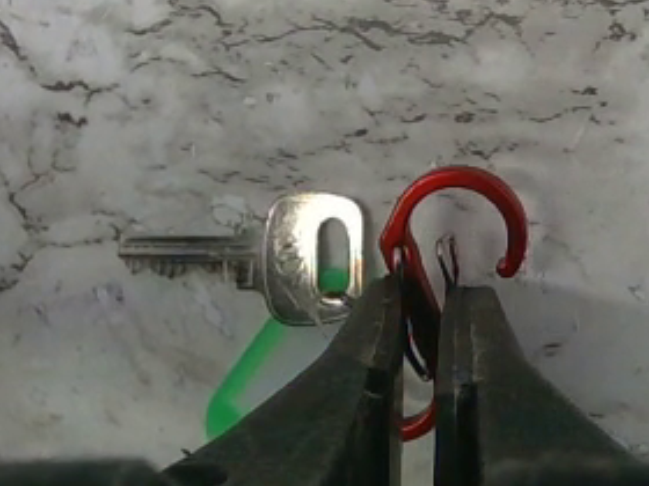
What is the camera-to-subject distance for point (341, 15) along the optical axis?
161mm

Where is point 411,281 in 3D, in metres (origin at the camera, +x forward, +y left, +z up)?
(0.144, -0.014, -0.006)

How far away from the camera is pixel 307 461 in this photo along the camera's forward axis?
0.080 metres

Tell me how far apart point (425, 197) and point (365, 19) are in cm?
3.3

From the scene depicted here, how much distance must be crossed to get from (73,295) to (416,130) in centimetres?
8.2

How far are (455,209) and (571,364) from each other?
0.110 feet

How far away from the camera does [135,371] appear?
0.634 ft

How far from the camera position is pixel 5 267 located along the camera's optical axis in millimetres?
202

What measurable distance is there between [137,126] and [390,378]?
9.7 centimetres

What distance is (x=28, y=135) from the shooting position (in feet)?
0.635

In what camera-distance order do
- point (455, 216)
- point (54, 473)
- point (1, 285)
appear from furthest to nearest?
point (1, 285), point (455, 216), point (54, 473)

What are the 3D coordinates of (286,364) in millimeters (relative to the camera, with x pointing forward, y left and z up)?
(177, 7, -23)

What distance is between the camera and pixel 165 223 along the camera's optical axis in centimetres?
18.4

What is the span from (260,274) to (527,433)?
0.097 metres

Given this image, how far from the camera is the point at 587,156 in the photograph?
0.147 m

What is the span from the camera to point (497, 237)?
0.155 meters

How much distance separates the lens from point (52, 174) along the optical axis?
0.193 m

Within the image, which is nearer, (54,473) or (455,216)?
(54,473)

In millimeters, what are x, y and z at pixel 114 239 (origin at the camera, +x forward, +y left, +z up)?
(190, 41, 1)

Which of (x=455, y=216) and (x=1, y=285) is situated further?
(x=1, y=285)

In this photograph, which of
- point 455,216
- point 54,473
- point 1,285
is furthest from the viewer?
point 1,285
